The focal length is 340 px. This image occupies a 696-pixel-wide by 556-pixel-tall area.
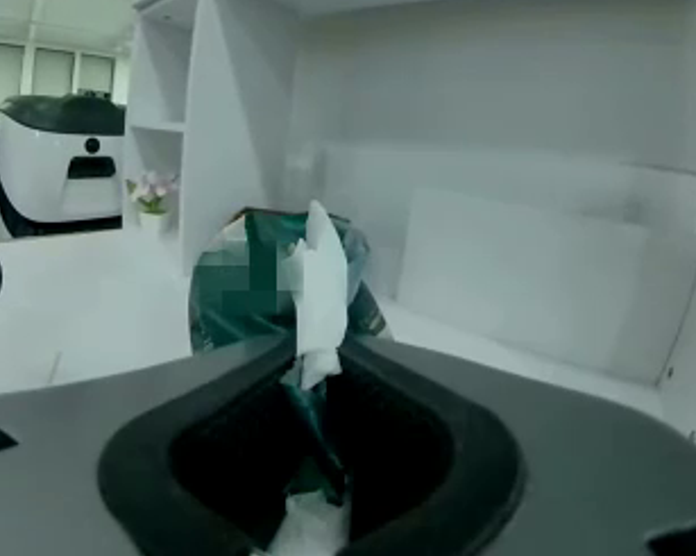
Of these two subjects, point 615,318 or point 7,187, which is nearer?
point 615,318

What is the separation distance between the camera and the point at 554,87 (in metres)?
0.398

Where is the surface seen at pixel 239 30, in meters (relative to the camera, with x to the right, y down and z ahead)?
(-0.179, -0.396, 0.442)

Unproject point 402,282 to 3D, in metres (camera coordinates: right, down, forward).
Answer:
(0.087, 0.009, 0.565)

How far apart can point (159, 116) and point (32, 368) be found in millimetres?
581

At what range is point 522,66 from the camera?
1.344ft

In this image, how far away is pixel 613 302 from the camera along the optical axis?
39.8cm

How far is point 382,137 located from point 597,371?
499 mm

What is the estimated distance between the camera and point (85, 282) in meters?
0.458

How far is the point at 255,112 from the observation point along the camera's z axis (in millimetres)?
538

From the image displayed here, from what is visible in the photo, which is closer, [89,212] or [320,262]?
[320,262]

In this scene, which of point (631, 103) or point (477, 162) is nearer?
point (631, 103)

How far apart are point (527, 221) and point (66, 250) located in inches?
30.22

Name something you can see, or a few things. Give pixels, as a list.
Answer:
- green wrapper (239, 289)

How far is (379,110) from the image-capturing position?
0.568m

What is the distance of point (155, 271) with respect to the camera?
0.545 m

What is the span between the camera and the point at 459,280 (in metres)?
0.509

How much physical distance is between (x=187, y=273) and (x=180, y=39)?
1.736 ft
